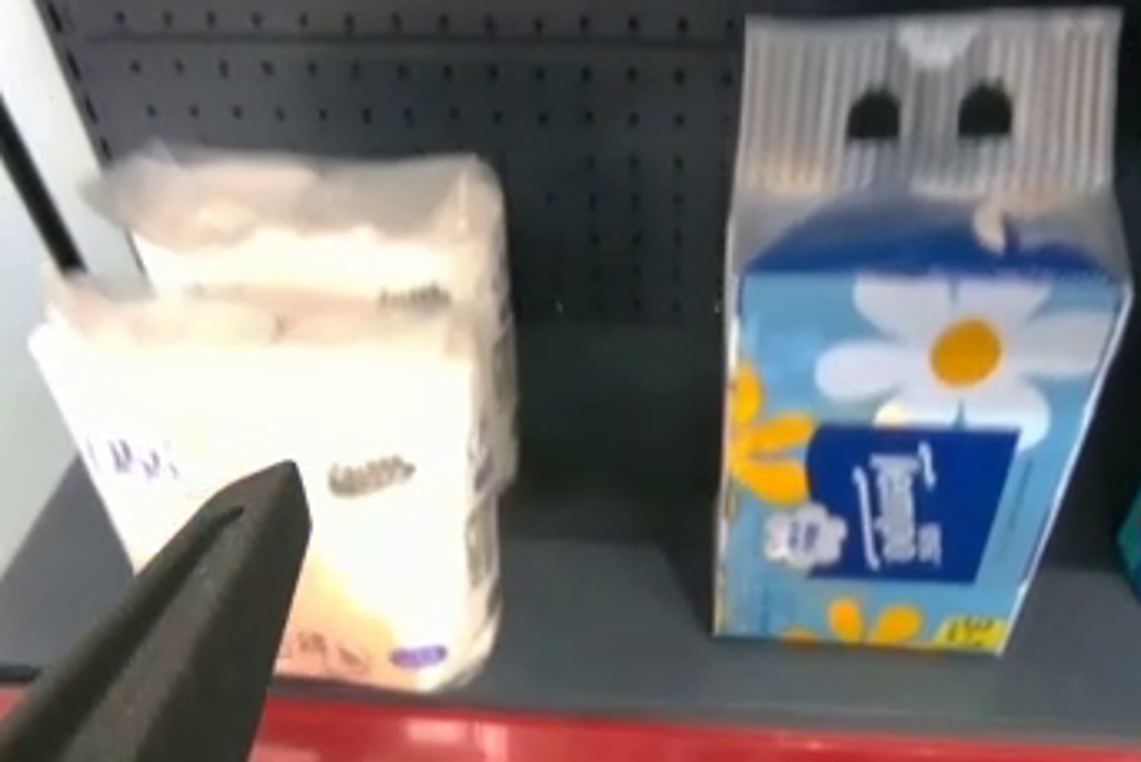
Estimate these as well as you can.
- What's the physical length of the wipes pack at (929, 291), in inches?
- 10.1in
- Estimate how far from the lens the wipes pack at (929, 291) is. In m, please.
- 0.372m
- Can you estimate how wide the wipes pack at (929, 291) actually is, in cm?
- 13.3cm
